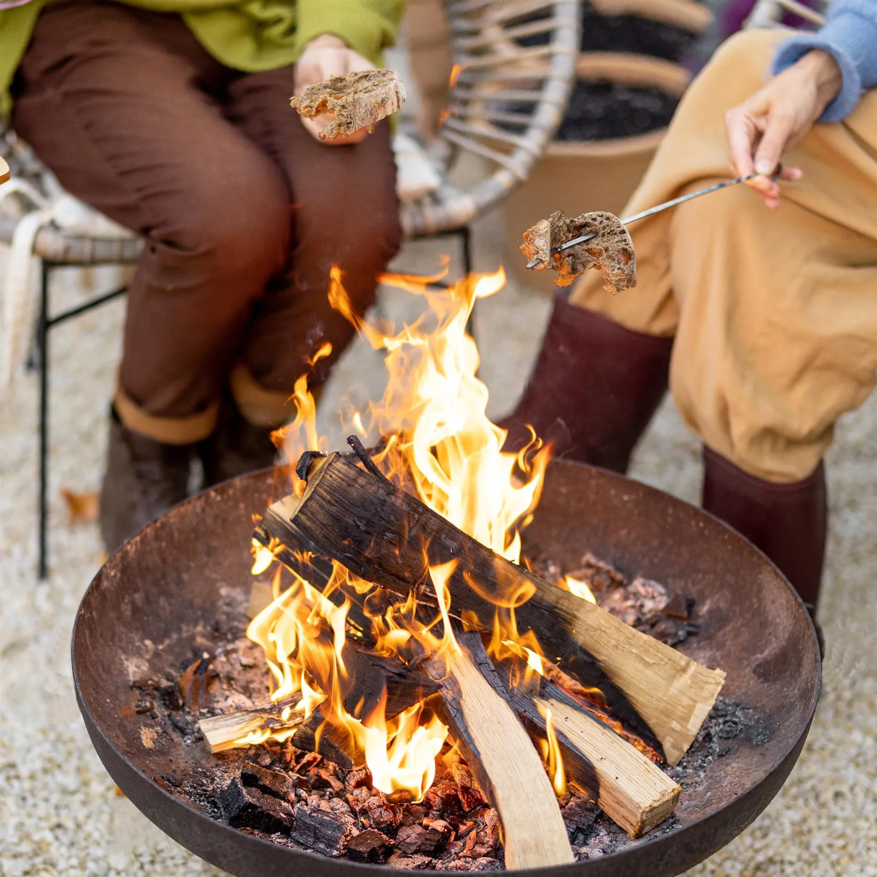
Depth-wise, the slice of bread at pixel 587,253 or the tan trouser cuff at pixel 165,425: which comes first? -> Between the tan trouser cuff at pixel 165,425 and the slice of bread at pixel 587,253, the nearer to the camera turns out to be the slice of bread.
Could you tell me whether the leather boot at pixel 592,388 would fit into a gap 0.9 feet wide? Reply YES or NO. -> YES
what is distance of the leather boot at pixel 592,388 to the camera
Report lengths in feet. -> Seen from the camera, the leather boot at pixel 592,388 lies at a depth of 5 feet.
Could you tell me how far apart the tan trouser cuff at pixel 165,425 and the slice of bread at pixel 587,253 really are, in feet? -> Measured in 3D, the distance from the tan trouser cuff at pixel 165,425 to the slice of bread at pixel 587,253 is 2 feet.
